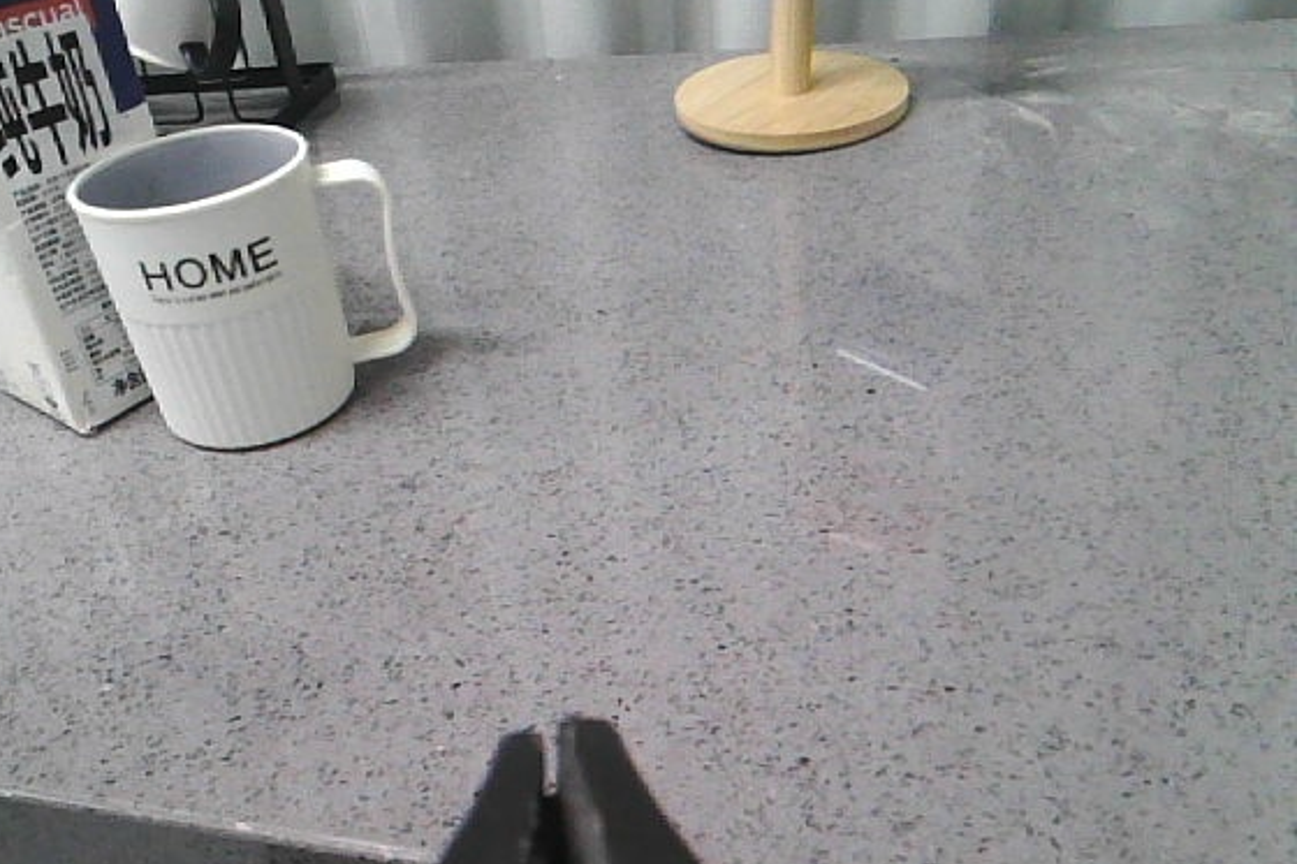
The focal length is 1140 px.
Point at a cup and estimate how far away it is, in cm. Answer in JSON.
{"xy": [202, 230], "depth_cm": 37.4}
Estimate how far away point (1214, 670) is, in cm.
28.9
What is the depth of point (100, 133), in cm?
41.3
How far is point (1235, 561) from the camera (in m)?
0.32
